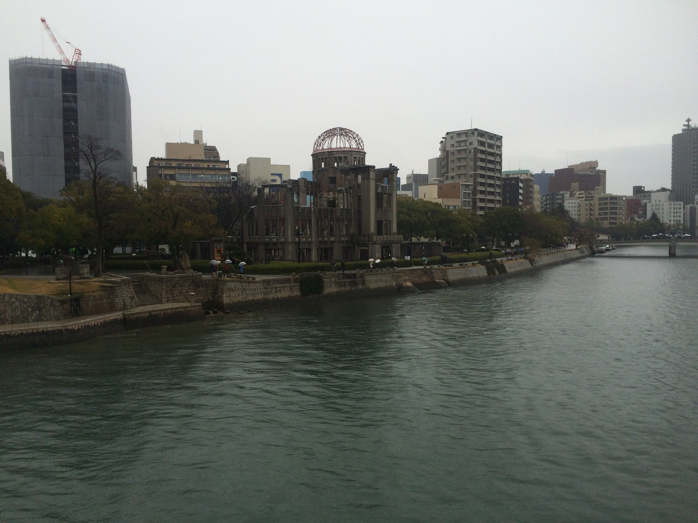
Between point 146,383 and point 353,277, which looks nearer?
point 146,383

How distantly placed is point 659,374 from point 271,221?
52407 millimetres

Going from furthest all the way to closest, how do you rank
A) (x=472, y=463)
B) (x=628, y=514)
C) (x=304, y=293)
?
(x=304, y=293)
(x=472, y=463)
(x=628, y=514)

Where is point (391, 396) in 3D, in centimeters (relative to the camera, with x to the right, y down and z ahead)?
(209, 663, 2512)

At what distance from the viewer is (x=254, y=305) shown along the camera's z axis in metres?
51.1

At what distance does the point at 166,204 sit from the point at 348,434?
42.4 m

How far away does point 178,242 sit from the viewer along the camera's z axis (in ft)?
178

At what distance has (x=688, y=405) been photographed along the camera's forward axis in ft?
77.5

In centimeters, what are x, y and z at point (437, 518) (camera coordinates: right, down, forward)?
(259, 751, 1495)

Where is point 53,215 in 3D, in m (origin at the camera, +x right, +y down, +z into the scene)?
(-28.33, -4.39, 49.09)

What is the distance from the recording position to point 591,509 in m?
15.3

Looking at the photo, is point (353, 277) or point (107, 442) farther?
point (353, 277)

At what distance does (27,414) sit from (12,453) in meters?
3.99

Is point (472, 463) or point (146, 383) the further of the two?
point (146, 383)

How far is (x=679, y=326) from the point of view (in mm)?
42469

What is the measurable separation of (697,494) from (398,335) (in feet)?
79.8

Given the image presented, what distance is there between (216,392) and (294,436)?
6793mm

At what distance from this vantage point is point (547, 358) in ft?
105

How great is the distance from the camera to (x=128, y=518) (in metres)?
15.0

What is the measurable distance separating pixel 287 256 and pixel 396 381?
151 feet

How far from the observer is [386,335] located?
129 feet

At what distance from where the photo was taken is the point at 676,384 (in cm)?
2661

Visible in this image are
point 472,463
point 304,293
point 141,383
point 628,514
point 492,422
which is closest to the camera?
point 628,514
